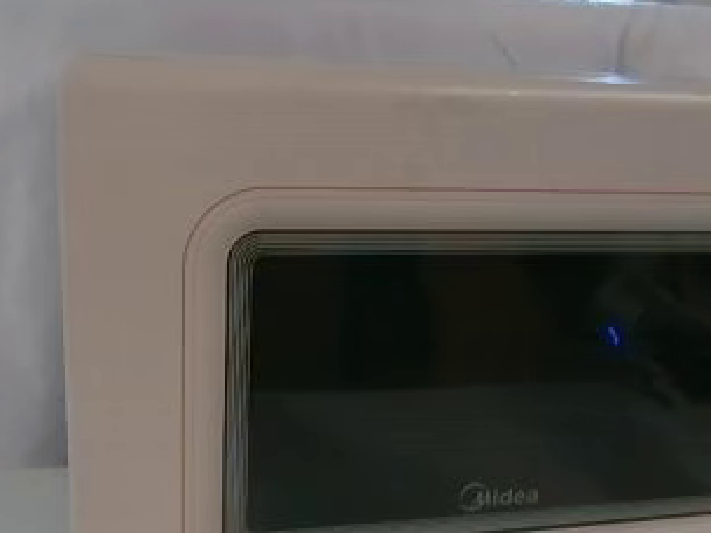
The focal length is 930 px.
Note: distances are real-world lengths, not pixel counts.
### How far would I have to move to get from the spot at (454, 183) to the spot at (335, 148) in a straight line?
45 mm

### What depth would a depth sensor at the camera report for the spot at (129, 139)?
287 mm

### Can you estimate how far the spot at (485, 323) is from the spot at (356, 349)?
51 mm

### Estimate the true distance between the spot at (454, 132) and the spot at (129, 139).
108 mm

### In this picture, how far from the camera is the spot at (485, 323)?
349 mm

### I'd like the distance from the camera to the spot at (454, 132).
319 mm

